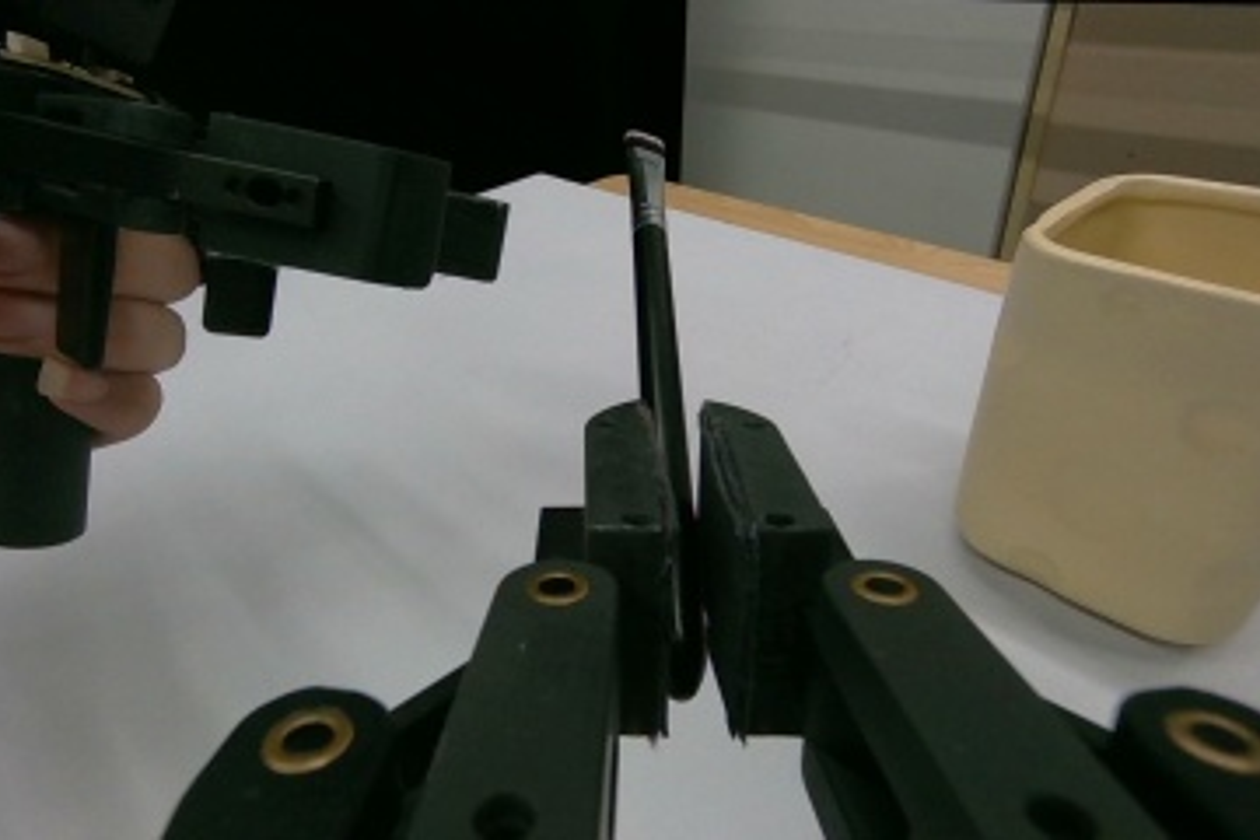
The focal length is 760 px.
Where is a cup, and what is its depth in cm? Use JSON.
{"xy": [1160, 421], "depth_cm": 18.5}
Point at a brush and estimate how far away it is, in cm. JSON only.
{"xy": [663, 330], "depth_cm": 11.4}
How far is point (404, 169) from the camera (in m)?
0.13
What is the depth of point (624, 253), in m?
0.49
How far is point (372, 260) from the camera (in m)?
0.13
